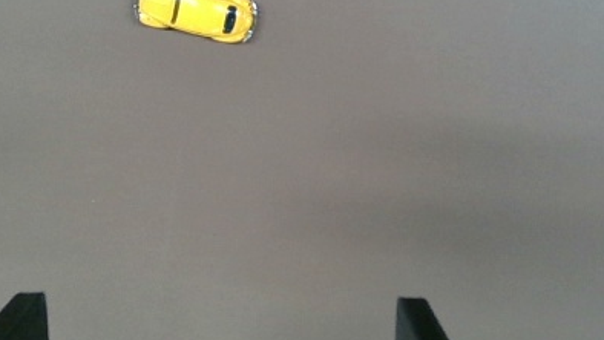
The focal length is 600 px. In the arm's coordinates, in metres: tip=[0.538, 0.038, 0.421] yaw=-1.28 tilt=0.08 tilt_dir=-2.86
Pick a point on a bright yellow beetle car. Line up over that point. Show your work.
Bright yellow beetle car: at (186, 6)
Going straight down, the gripper lands at: (250, 71)
Error right in the picture ≈ -0.056 m
Error up in the picture ≈ 0.066 m
Picture right, in the arm's axes = (cos(yaw), sin(yaw)) = (cos(-1.28), sin(-1.28)) = (0.287, -0.958)
Picture up, in the arm's axes = (-sin(yaw), cos(yaw)) = (0.958, 0.287)
Move = error right · picture right + error up · picture up = -0.056 · (0.287, -0.958) + 0.066 · (0.958, 0.287) = (0.047, 0.073) m
New position = tip + move = (0.538, 0.038) + (0.047, 0.073) = (0.585, 0.111) m
Distance to move = √(0.047² + 0.073²) = 0.087 m
Lined up before moving (within 0.02 m)? 0.087 ≥ 0.02, so no
